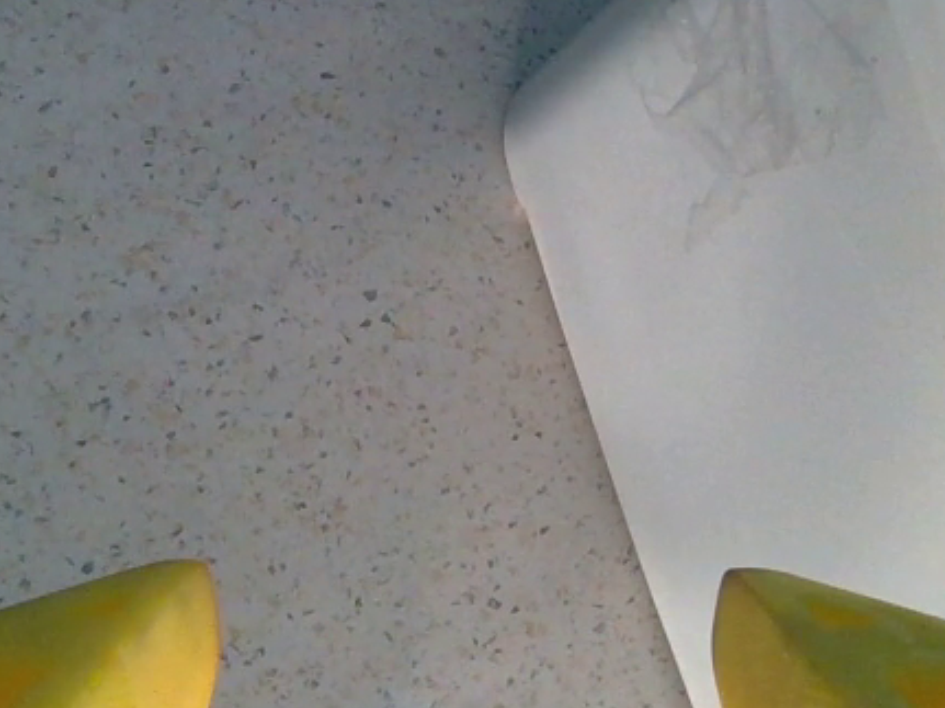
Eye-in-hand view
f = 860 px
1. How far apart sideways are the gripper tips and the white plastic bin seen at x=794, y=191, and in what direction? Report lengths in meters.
Something like 0.066 m to the right.
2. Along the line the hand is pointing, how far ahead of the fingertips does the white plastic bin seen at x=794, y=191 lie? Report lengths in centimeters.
9.6 cm from the fingertips.
